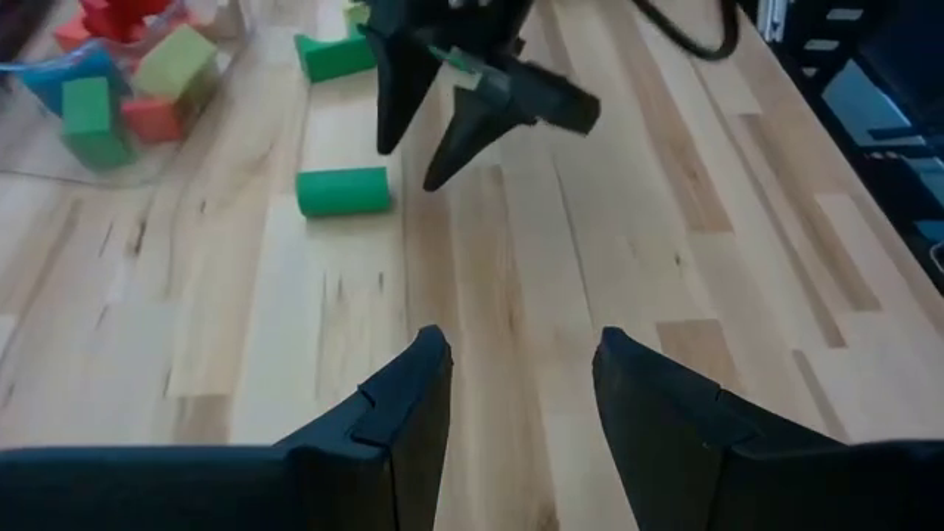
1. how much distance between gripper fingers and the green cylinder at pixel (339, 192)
0.252 m.
